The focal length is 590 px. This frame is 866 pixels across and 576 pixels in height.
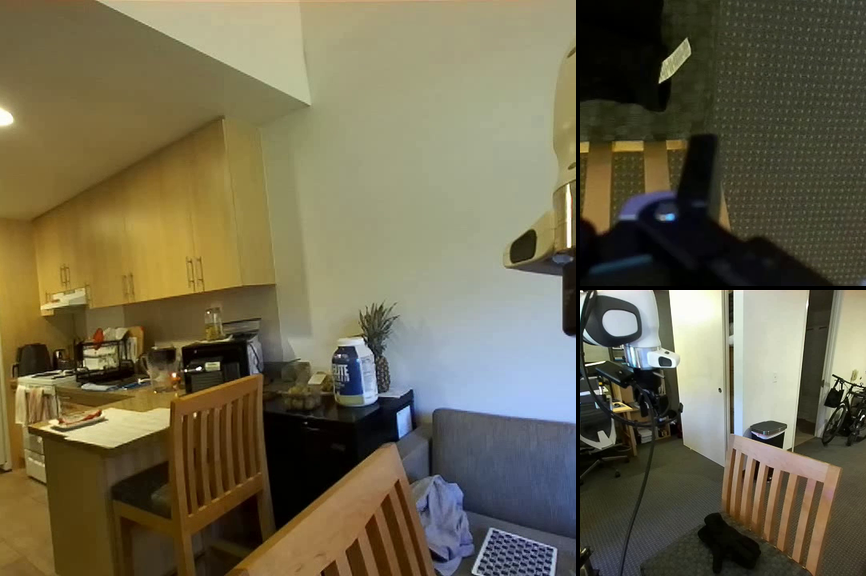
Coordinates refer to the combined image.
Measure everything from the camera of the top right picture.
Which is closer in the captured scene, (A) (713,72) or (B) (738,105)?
(A) (713,72)

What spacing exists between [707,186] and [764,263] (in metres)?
0.038

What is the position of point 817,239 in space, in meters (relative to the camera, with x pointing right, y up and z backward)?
(0.284, -0.287, -1.759)

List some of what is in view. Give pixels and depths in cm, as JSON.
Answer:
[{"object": "white tag", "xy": [674, 60], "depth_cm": 62.9}]

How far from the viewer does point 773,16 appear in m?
1.375

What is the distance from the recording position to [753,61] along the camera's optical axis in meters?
1.431

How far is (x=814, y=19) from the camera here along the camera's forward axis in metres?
1.394

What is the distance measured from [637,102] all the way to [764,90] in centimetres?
87.4

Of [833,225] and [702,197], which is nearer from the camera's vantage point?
[702,197]

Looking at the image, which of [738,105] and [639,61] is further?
[738,105]

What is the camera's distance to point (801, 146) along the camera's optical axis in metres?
1.580

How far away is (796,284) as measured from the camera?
89mm

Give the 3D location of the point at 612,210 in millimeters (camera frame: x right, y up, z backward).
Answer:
(-117, -72, -650)

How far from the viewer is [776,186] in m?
1.638

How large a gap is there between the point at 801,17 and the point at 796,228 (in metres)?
0.647

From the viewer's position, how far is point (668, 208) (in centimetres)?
11.9

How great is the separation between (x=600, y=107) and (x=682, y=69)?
0.102 meters

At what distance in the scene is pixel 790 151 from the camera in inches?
62.29
